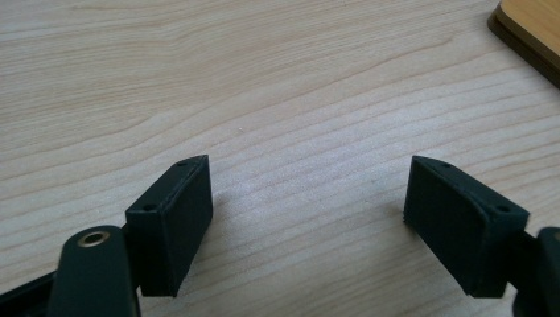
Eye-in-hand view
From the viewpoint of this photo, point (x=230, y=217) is 0.103 metres away.
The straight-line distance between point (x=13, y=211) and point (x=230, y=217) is 0.079 metres.
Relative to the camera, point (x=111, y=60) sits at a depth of 0.141 metres.
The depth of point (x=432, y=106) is 0.128 metres.
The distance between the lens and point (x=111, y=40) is 0.149 metres.
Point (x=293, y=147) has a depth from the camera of 0.117 metres.
